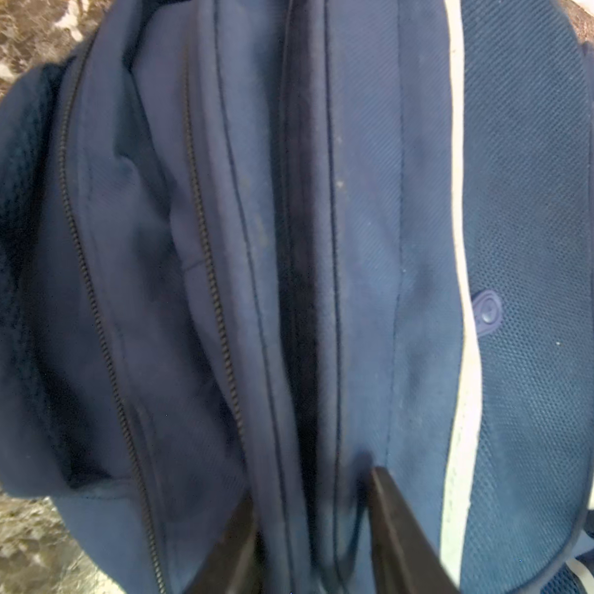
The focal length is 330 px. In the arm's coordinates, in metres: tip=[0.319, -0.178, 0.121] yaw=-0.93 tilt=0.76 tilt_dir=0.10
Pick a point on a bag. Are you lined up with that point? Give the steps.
Bag: at (238, 189)
Where the gripper would land if lowered vertically: (317, 488)
Error right in the picture ≈ -0.029 m
Error up in the picture ≈ 0.069 m
Picture right, in the arm's axes = (cos(yaw), sin(yaw)) = (cos(-0.93), sin(-0.93)) = (0.598, -0.802)
Picture up, in the arm's axes = (-sin(yaw), cos(yaw)) = (0.802, 0.598)
Move = error right × picture right + error up × picture up = -0.029 × (0.598, -0.802) + 0.069 × (0.802, 0.598) = (0.038, 0.065) m
New position = tip + move = (0.319, -0.178) + (0.038, 0.065) = (0.357, -0.113) m
Distance to move = √(0.038² + 0.065²) = 0.075 m
Lined up (within 0.02 m)? 0.075 ≥ 0.02, so no
